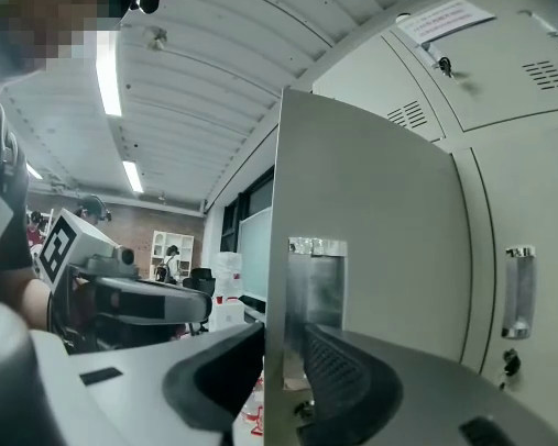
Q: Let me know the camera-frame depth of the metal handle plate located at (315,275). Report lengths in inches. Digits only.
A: 4.1
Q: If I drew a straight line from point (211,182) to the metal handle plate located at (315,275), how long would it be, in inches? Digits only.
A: 149.0
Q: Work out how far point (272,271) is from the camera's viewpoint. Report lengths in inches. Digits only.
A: 4.1
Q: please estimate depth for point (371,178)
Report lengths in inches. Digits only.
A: 4.9
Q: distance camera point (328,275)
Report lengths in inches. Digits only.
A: 4.1
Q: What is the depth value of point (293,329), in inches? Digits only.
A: 3.7
